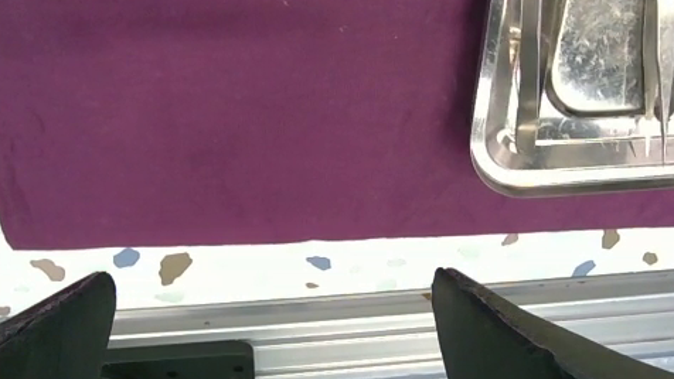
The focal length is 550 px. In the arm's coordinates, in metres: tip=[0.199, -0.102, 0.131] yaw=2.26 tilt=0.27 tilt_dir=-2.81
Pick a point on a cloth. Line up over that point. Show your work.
Cloth: pixel (215, 41)
Spot straight below the gripper: (258, 94)
Error right in the picture ≈ -0.017 m
Error up in the picture ≈ 0.025 m
Picture right, in the arm's axes = (cos(yaw), sin(yaw)) = (cos(2.26), sin(2.26)) = (-0.636, 0.772)
Picture up, in the arm's axes = (-sin(yaw), cos(yaw)) = (-0.772, -0.636)
Move = error right × picture right + error up × picture up = -0.017 × (-0.636, 0.772) + 0.025 × (-0.772, -0.636) = (-0.008, -0.029) m
New position = tip + move = (0.199, -0.102) + (-0.008, -0.029) = (0.191, -0.131) m
Length of the move = √((-0.008)² + (-0.029)²) = 0.030 m
Lined up before moving (within 0.02 m)? 0.030 ≥ 0.02, so no
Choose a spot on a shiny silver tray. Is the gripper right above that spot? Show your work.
Shiny silver tray: pixel (615, 77)
Spot straight below the gripper: (258, 94)
Error right in the picture ≈ 0.167 m
Error up in the picture ≈ 0.004 m
Picture right, in the arm's axes = (cos(yaw), sin(yaw)) = (cos(2.26), sin(2.26)) = (-0.636, 0.772)
Picture up, in the arm's axes = (-sin(yaw), cos(yaw)) = (-0.772, -0.636)
Move = error right × picture right + error up × picture up = 0.167 × (-0.636, 0.772) + 0.004 × (-0.772, -0.636) = (-0.109, 0.126) m
New position = tip + move = (0.199, -0.102) + (-0.109, 0.126) = (0.090, 0.024) m
Length of the move = √((-0.109)² + 0.126²) = 0.167 m
Lined up (within 0.02 m)? 0.167 ≥ 0.02, so no
